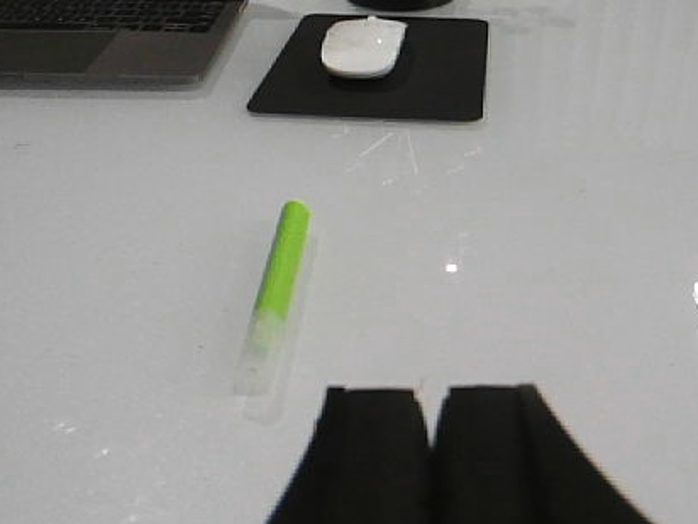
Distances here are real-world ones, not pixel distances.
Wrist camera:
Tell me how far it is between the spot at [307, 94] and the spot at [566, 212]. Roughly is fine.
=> About 23 cm
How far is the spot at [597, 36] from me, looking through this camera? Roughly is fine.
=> About 69 cm
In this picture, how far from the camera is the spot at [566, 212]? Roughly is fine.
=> About 46 cm
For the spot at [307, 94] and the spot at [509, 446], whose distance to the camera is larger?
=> The spot at [307, 94]
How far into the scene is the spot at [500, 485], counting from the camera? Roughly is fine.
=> About 9 cm
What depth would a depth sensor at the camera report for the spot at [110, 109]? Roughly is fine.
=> About 59 cm
